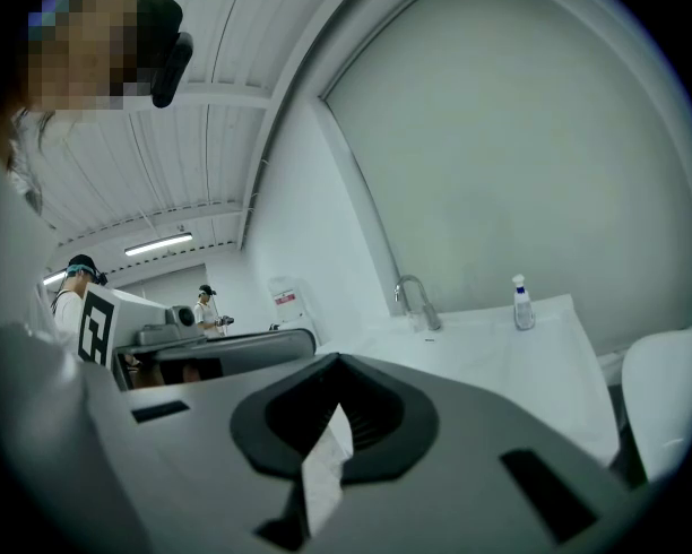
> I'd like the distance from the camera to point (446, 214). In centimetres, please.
67.7 centimetres, roughly.
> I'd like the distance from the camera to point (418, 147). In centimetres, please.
66.6 centimetres, roughly.
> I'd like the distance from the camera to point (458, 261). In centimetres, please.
69.0 centimetres, roughly.
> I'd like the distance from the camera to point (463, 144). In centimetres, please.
52.0 centimetres, roughly.
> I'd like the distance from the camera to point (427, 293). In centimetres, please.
85.1 centimetres, roughly.
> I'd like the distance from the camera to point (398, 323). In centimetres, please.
80.5 centimetres, roughly.
